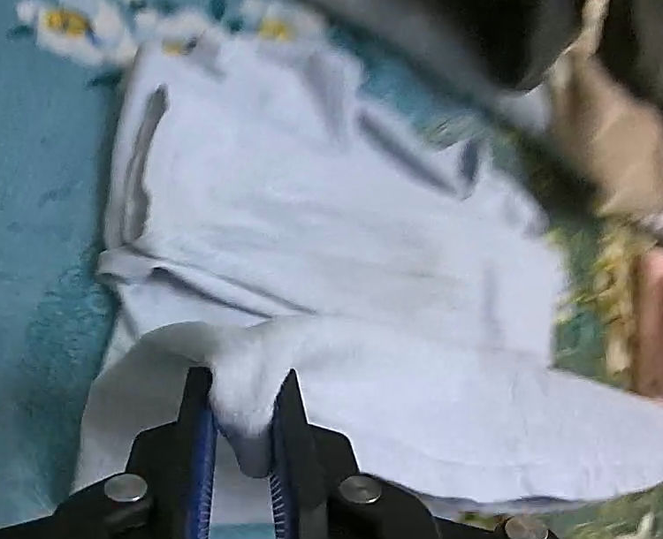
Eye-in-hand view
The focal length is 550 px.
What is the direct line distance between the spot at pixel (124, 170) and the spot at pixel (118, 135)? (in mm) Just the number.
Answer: 19
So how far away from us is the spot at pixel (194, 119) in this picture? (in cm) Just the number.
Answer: 26.5
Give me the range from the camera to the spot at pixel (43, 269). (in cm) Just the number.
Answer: 22.8
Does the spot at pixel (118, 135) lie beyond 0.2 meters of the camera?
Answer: yes
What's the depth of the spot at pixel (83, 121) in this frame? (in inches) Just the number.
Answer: 9.8
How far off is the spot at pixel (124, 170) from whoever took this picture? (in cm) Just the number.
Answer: 24.5
